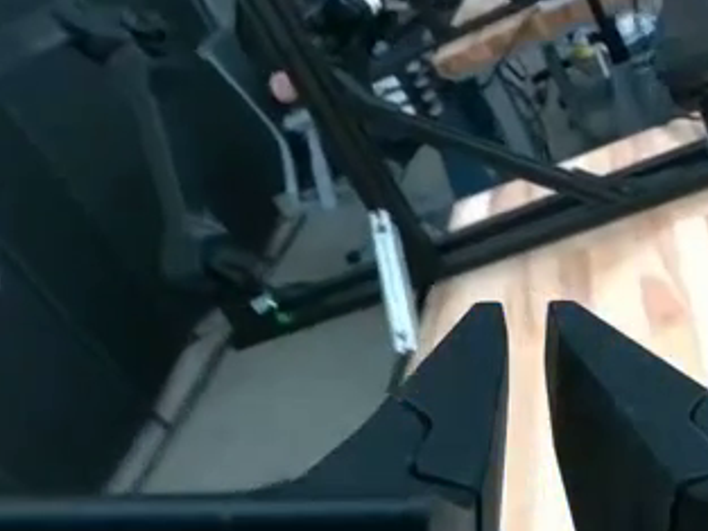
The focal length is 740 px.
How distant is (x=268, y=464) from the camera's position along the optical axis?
7.602 ft

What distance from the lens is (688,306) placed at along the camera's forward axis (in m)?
0.57

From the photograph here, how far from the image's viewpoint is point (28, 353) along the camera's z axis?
2.67 metres

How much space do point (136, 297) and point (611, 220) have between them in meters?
2.66

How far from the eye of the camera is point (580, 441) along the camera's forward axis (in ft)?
0.28

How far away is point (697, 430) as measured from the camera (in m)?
0.06

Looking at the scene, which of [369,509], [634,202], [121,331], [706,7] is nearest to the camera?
[369,509]

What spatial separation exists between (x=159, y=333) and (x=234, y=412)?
642mm

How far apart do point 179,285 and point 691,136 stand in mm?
614

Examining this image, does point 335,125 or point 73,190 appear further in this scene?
point 73,190

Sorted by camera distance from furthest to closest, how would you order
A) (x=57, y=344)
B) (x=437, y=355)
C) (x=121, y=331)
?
(x=121, y=331) > (x=57, y=344) > (x=437, y=355)

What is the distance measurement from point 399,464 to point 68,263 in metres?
3.04

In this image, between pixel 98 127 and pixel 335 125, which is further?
pixel 98 127

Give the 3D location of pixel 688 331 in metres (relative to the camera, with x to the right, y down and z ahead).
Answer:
(0.263, 0.052, 0.548)

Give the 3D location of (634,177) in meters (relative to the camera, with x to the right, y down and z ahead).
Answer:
(0.301, -0.094, 0.751)

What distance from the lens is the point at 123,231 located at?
3.20m

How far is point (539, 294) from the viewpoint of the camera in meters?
0.71

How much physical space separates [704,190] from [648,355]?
2.271ft

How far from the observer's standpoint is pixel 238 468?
239.8 centimetres

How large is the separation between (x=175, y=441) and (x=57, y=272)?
0.75 metres

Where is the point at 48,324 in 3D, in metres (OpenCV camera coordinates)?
(-1.046, 0.199, 2.765)

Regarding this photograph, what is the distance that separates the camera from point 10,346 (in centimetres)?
261.9

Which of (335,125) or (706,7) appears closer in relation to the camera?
(706,7)
